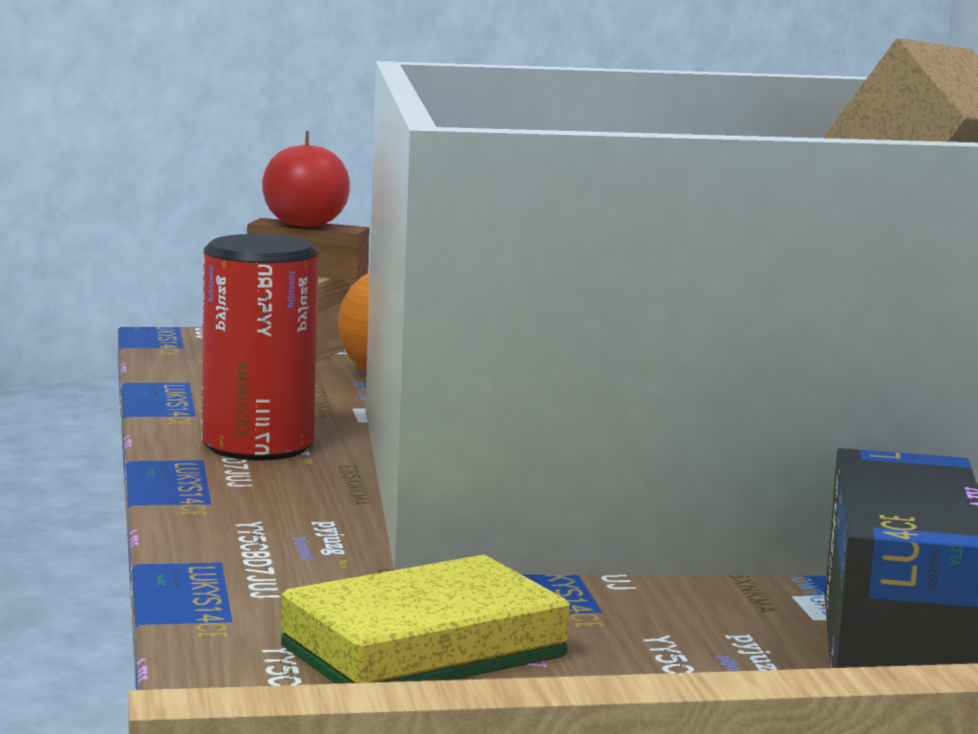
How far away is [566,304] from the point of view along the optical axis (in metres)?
1.016

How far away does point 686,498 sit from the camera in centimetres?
104.7

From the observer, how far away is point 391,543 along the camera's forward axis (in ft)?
3.514

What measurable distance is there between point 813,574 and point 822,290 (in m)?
0.147

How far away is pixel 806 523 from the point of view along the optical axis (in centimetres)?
105.7

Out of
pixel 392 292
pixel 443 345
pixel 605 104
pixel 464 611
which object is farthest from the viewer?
pixel 605 104

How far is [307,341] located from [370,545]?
0.572 ft

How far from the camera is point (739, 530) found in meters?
1.054

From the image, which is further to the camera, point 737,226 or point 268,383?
point 268,383

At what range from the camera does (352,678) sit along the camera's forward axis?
0.887 meters

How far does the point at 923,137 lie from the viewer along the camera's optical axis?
1172 mm

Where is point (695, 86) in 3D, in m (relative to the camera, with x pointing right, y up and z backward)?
(0.126, 0.171, -1.286)

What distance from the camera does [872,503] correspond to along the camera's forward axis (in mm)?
931

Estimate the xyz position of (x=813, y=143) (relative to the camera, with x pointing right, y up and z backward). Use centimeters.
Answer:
(15.5, 10.7, -100.9)

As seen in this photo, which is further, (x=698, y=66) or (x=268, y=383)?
(x=698, y=66)

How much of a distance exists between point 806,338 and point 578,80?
31.0cm

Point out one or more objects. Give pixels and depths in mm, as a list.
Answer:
- sponge (424,623): 904 mm
- can (259,346): 1196 mm

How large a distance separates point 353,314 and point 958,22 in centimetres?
379.4
